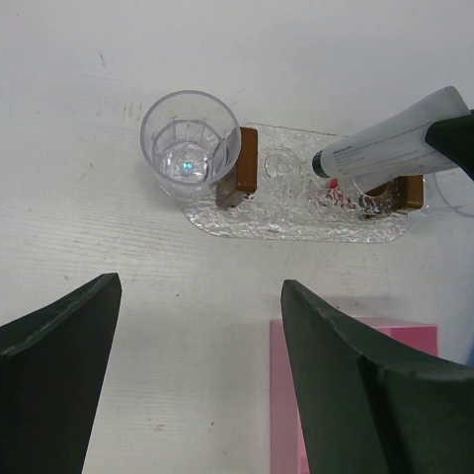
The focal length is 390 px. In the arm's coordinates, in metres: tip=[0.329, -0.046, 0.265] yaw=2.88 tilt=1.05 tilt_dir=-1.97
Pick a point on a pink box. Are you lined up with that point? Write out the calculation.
Pink box: at (289, 459)
Going straight down, the gripper lands at: (153, 292)
Error right in the image: about 0.124 m
Error up in the image: about -0.151 m
Image right, in the arm's axes = (cos(yaw), sin(yaw)) = (cos(2.88), sin(2.88)) = (-0.966, 0.259)
Image up, in the arm's axes = (-sin(yaw), cos(yaw)) = (-0.259, -0.966)
Move = error right * image right + error up * image up = 0.124 * (-0.966, 0.259) + (-0.151) * (-0.259, -0.966) = (-0.081, 0.178) m
Target = tip + move = (0.329, -0.046) + (-0.081, 0.178) = (0.248, 0.132) m
Length of the move = sqrt((-0.081)^2 + 0.178^2) = 0.196 m
Lined up (within 0.02 m)? 0.196 >= 0.02, so no
